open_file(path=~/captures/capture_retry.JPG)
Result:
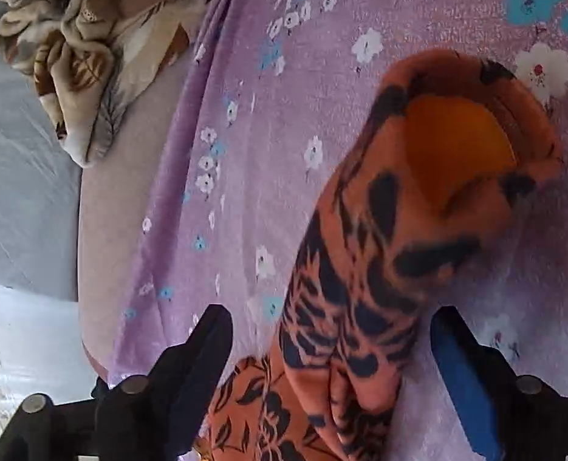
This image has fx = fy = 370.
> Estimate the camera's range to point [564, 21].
roughly 97 mm
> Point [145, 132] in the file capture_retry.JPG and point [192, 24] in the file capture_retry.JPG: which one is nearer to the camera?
point [192, 24] in the file capture_retry.JPG
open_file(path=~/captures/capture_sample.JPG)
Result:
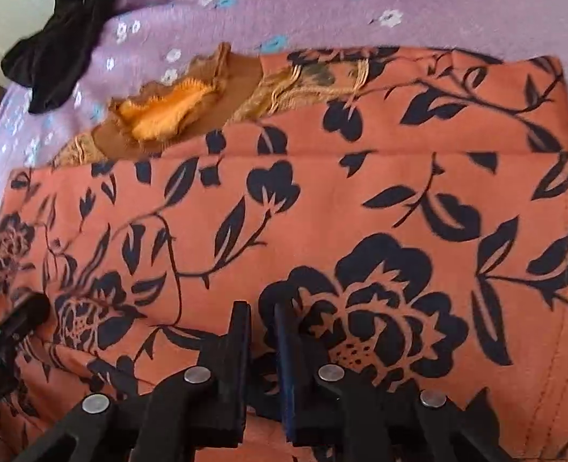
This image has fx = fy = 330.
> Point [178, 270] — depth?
roughly 149 mm
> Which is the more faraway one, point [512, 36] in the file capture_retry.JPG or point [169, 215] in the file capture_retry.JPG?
point [169, 215] in the file capture_retry.JPG
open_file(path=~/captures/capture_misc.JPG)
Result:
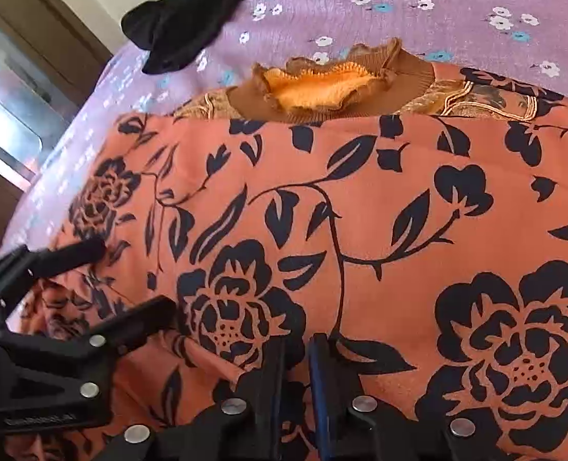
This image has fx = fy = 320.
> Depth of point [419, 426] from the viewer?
roughly 66 mm
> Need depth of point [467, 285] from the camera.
roughly 100 mm
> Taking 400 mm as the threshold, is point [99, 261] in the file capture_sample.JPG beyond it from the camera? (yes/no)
no
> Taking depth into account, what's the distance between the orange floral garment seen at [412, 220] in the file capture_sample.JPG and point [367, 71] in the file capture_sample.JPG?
roughly 101 mm
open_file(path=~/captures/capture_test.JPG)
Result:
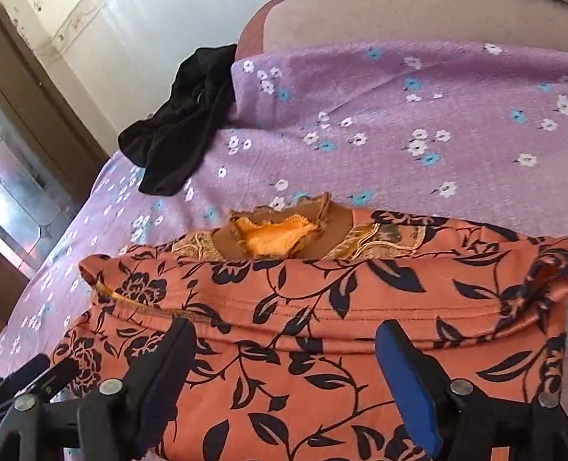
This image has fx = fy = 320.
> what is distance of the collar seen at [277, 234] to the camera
roughly 329 mm
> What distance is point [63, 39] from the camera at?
roughly 851 mm
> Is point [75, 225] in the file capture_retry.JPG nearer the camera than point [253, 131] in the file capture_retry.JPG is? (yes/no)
no
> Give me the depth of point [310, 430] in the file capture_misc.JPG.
roughly 105 mm
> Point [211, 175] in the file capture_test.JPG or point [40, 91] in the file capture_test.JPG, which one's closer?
point [211, 175] in the file capture_test.JPG
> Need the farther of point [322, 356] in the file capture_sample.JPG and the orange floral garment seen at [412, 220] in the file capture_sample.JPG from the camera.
the orange floral garment seen at [412, 220] in the file capture_sample.JPG
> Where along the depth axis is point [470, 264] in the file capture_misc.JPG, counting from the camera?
roughly 102 mm
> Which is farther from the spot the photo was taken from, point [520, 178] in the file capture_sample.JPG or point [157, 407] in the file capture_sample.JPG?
point [520, 178] in the file capture_sample.JPG
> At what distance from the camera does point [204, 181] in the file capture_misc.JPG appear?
roughly 191 mm
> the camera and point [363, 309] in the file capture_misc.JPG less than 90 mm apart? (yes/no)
no
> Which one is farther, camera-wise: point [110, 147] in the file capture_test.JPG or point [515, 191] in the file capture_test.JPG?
point [110, 147] in the file capture_test.JPG
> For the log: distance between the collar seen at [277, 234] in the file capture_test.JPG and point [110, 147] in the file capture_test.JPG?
roughly 1155 mm
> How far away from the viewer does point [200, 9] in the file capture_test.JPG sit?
roughly 696 mm
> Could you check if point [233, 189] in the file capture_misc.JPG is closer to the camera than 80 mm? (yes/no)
no
